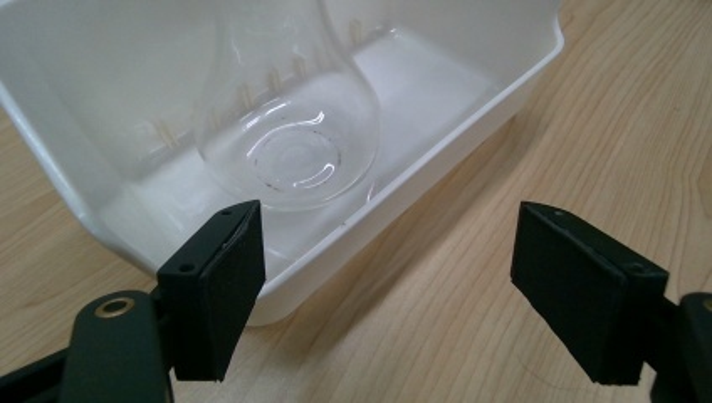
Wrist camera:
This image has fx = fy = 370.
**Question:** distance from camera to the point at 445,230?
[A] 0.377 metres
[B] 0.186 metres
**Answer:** [B]

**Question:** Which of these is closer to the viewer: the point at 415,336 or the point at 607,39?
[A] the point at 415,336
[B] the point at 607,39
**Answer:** [A]

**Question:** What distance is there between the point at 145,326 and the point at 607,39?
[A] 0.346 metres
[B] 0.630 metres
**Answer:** [A]

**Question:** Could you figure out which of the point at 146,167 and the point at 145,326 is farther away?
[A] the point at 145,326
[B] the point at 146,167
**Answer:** [B]

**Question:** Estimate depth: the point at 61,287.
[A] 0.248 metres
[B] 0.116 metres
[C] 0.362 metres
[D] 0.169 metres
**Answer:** [D]

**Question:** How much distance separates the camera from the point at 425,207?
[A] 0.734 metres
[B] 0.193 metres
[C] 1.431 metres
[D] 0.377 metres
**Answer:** [B]

